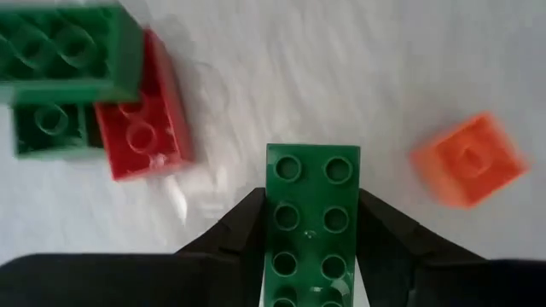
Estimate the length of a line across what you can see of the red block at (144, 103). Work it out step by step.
True span ≈ 3.8 cm
Opposite edges: (96, 117), (179, 93)
Span in pixels = √((179 - 96)² + (117 - 93)²) = 86 px
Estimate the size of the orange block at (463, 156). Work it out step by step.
True span ≈ 3.4 cm
Opposite edges: (447, 131), (489, 195)
Span in pixels = √((489 - 447)² + (195 - 131)²) = 77 px
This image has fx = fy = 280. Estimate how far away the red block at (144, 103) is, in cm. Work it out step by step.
Distance from the camera = focal length · true span / span in pixels = 280 · 3.8 / 86 = 12.4 cm
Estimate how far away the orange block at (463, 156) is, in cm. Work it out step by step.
Distance from the camera = focal length · true span / span in pixels = 280 · 3.4 / 77 = 12.4 cm
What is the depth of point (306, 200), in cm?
9.1
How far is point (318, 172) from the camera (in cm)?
9.1
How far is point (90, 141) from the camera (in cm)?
12.3
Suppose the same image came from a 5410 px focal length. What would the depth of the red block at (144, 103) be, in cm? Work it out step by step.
Distance from the camera = focal length · true span / span in pixels = 5410 · 3.8 / 86 = 239.0 cm
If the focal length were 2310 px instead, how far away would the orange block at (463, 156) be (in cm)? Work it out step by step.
Distance from the camera = focal length · true span / span in pixels = 2310 · 3.4 / 77 = 102.0 cm
